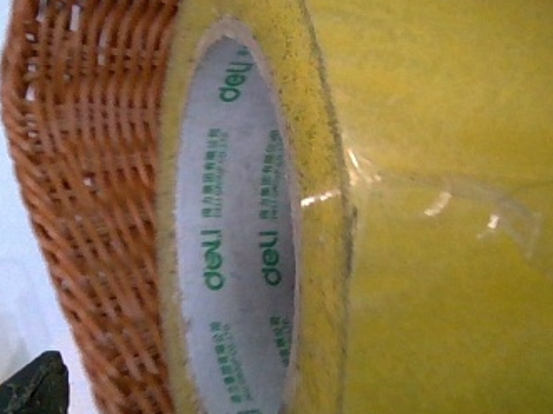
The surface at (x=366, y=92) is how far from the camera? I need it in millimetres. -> ~75 mm
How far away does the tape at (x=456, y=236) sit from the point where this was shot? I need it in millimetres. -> ~72 mm
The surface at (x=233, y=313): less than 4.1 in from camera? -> no
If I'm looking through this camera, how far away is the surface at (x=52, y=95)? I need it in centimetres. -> ~24.5 cm
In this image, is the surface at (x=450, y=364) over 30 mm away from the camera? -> yes
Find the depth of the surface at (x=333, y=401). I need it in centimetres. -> ~7.5 cm
